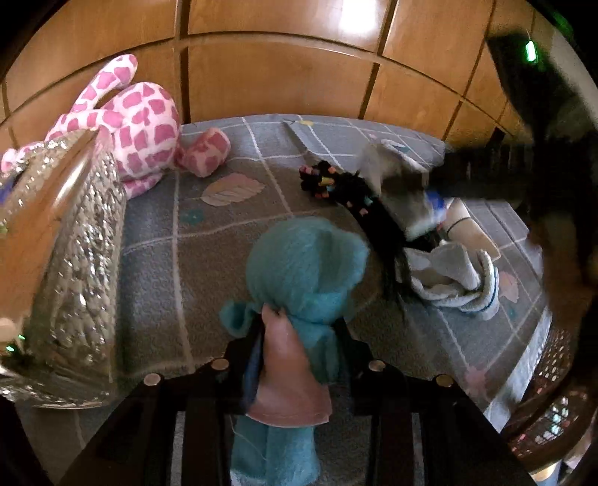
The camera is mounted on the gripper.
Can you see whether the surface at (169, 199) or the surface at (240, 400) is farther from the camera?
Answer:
the surface at (169, 199)
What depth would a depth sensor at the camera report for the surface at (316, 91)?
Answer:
373 mm
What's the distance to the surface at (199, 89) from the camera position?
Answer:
290 mm
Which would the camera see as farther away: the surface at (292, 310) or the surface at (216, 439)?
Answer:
the surface at (292, 310)
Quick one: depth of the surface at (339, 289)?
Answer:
103 mm
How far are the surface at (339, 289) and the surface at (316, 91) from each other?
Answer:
448 mm
